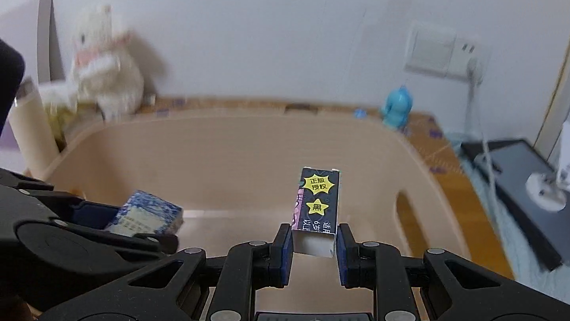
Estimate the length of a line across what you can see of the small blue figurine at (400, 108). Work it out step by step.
True size ≈ 4.6 cm
Endpoints: (384, 103), (410, 112)
Size in the image = sqrt((410 - 384)^2 + (112 - 103)^2) = 28 px
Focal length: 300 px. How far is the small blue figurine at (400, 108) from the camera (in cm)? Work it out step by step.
Distance = focal length * true size / size in the image = 300 * 4.6 / 28 = 49.3 cm
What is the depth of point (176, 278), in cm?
7.1
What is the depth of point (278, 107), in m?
0.53
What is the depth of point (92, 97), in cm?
39.3
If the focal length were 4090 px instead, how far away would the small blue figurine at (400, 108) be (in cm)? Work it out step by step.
Distance = focal length * true size / size in the image = 4090 * 4.6 / 28 = 671.9 cm
